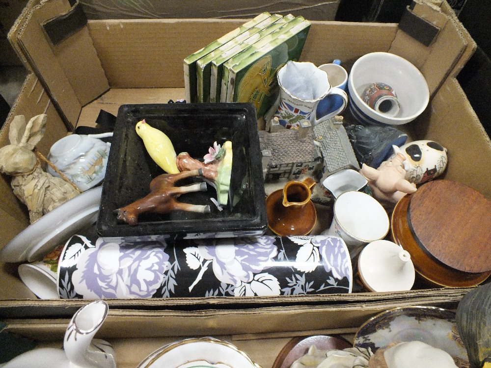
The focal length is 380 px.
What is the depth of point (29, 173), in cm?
38.6
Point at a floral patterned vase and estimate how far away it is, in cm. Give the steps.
Location: (203, 268)
Edge pixels: (58, 271), (350, 263)
Span in the image = sqrt((350 - 58)**2 + (271 - 263)**2) = 292 px
Real span ~ 27.3 cm
Distance = focal length * real span / span in the image = 380 * 27.3 / 292 = 35.5 cm
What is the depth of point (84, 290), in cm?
34.5
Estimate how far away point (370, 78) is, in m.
0.56
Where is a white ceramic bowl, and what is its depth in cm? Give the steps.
Location: (392, 77)
Edge pixels: (348, 77), (429, 99)
Span in the image = sqrt((429 - 348)**2 + (99 - 77)**2) = 84 px
Real span ~ 11.9 cm
Distance = focal length * real span / span in the image = 380 * 11.9 / 84 = 53.8 cm
